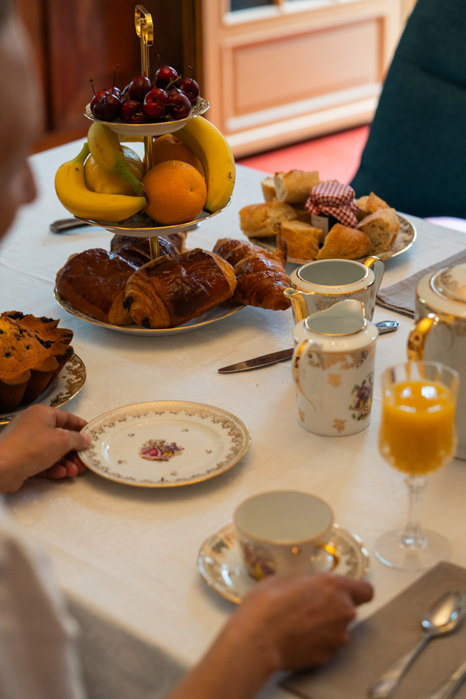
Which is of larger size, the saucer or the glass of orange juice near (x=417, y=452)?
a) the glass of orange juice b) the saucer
a)
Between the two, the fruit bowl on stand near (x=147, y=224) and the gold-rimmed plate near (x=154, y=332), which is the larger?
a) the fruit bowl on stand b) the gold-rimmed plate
b)
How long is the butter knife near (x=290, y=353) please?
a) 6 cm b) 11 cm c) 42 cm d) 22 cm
d)
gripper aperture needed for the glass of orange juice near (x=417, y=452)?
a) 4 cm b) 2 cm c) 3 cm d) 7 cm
d)
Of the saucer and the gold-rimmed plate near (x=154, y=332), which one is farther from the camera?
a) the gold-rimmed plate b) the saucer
a)
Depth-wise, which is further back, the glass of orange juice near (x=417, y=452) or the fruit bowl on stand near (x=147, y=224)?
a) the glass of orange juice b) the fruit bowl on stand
b)
